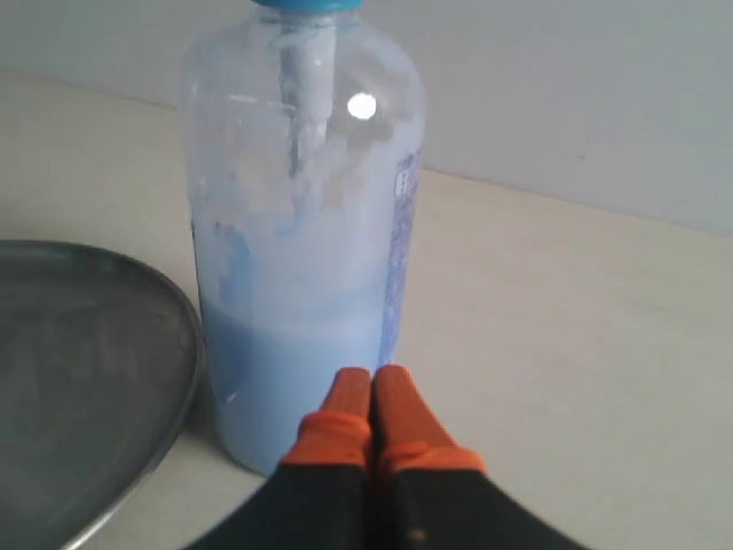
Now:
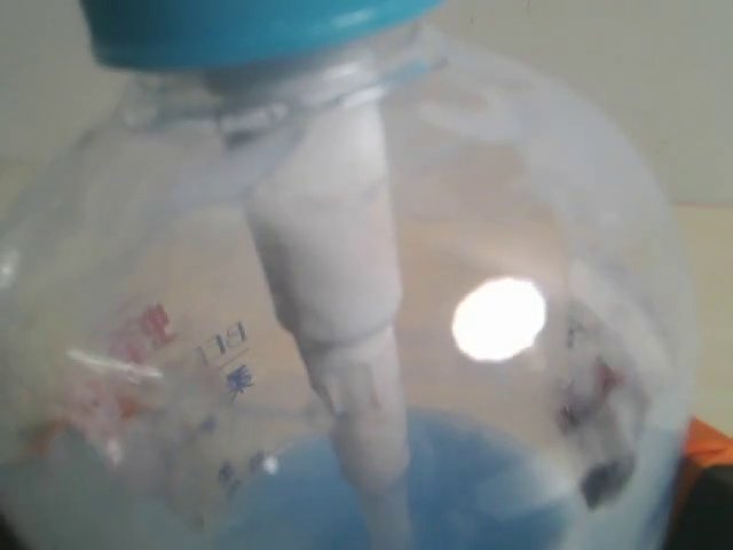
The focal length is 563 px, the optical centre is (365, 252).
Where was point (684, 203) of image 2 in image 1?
[536, 193]
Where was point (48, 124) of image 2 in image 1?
[59, 37]
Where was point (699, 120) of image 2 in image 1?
[552, 137]
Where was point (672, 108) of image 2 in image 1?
[538, 125]
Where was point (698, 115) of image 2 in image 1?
[552, 132]
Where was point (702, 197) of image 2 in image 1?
[548, 190]
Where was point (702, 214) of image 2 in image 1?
[545, 201]
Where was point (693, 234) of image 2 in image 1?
[535, 210]
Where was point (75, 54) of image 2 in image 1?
out of view
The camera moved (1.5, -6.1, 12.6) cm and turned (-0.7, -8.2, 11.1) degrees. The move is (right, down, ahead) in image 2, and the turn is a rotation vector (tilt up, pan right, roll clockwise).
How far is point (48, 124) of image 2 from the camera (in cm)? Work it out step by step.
Same point in image 1: (59, 37)
Lens distortion: small
With the camera's turn undone = (59, 37) rotated by (0.7, 8.2, -11.1) degrees = (122, 96)
Shift in x = 122 - 48 = 74 px
Pixels from centre = 122 - 365 = -243 px
Depth = (focal length * move right - pixels from centre * move ahead) / shift = (563 * 1.5 - (-243) * 12.6) / 74 = (844.5 - (-3061.8)) / 74 = 3906.3 / 74 = 52.8 cm
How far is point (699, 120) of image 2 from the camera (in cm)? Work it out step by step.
Same point in image 1: (552, 137)
Lens distortion: small
With the camera's turn undone = (552, 137) rotated by (0.7, 8.2, -11.1) degrees = (618, 79)
Shift in x = 618 - 699 = -81 px
Pixels from centre = 618 - 365 = 253 px
Depth = (focal length * move right - pixels from centre * move ahead) / shift = (563 * 1.5 - 253 * 12.6) / (-81) = (844.5 - 3187.8) / (-81) = -2343.3 / (-81) = 28.9 cm
